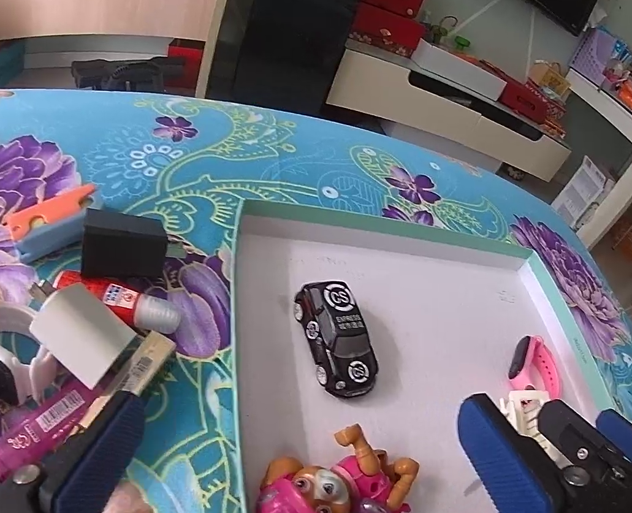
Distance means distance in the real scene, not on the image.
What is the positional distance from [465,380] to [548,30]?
210.0 centimetres

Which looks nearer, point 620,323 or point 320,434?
point 320,434

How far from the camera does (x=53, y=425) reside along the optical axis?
130 millimetres

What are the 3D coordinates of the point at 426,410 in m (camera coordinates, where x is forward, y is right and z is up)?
(0.210, 0.069, -0.093)

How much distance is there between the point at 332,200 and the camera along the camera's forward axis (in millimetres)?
328

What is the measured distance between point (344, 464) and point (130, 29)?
1.50 metres

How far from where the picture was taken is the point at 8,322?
0.15m

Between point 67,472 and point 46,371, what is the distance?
0.355ft

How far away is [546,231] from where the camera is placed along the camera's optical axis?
0.45 meters

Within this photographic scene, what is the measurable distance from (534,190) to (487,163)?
18.25 inches

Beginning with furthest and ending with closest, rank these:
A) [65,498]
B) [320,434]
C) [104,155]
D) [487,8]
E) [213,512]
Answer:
[487,8], [104,155], [320,434], [213,512], [65,498]

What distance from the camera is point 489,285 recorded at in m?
0.32

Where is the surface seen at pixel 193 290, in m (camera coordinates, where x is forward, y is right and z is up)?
(0.225, -0.076, -0.021)

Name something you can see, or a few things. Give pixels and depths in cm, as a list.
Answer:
- orange-blue cutter [47,219]: 19.6 cm
- black toy car [336,339]: 19.7 cm
- purple tube [38,431]: 12.4 cm
- pink watch [529,363]: 23.8 cm
- black charger [123,244]: 18.9 cm
- cream hair clip [521,404]: 20.2 cm

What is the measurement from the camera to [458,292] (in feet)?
0.98

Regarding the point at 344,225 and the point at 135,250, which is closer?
the point at 135,250

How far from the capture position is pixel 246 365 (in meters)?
0.20

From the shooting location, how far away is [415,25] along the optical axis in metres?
1.27
